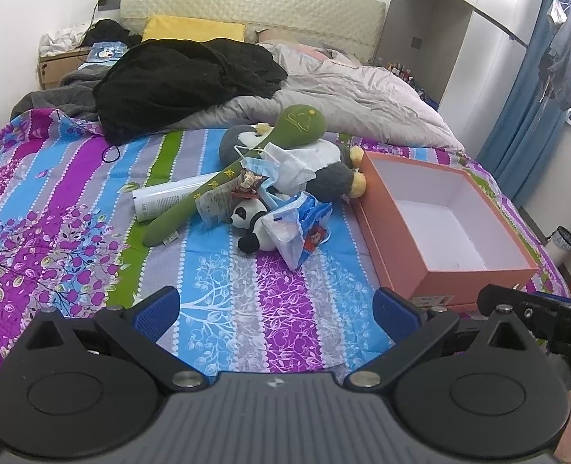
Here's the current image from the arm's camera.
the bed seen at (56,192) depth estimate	50.0 centimeters
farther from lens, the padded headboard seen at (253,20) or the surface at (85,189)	The padded headboard seen at (253,20)
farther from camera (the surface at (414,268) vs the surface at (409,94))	The surface at (409,94)
